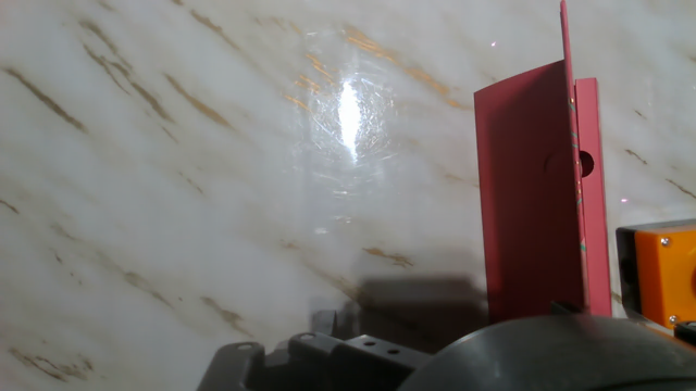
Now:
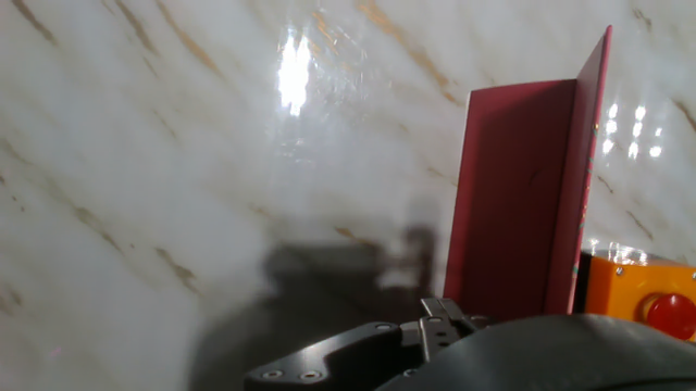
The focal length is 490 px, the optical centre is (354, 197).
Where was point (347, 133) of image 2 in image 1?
[360, 157]
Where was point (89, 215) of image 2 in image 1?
[139, 279]
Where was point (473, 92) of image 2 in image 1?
[475, 94]
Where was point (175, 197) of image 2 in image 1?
[212, 248]
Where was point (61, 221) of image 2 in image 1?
[115, 288]
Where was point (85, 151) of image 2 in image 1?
[126, 221]
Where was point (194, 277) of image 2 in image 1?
[241, 319]
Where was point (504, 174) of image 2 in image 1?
[519, 166]
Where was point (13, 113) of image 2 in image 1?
[60, 199]
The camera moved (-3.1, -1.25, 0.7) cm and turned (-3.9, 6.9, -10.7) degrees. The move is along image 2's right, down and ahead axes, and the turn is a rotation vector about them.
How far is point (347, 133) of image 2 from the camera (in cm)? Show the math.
Same point in image 1: (360, 157)
Lens distortion: small
With the camera's turn undone = (360, 157) rotated by (3.9, -6.9, 10.7) degrees = (312, 119)
Disparity in x = 312 − 347 = -35 px
Pixels from centre = 312 − 354 = -42 px
Depth = (focal length × move right − pixels from centre × move ahead) ÷ disparity = (490 × (-3.1) − (-42) × 0.7) ÷ (-35) = (-1519 − (-29.4)) ÷ (-35) = -1489.6 ÷ (-35) = 42.6 cm
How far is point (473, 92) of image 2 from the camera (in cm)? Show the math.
Same point in image 1: (475, 94)
Lens distortion: small
With the camera's turn undone = (475, 94) rotated by (3.9, -6.9, 10.7) degrees = (435, 81)
Disparity in x = 435 − 473 = -38 px
Pixels from centre = 435 − 354 = 81 px
Depth = (focal length × move right − pixels from centre × move ahead) ÷ disparity = (490 × (-3.1) − 81 × 0.7) ÷ (-38) = (-1519 − 56.7) ÷ (-38) = -1575.7 ÷ (-38) = 41.5 cm
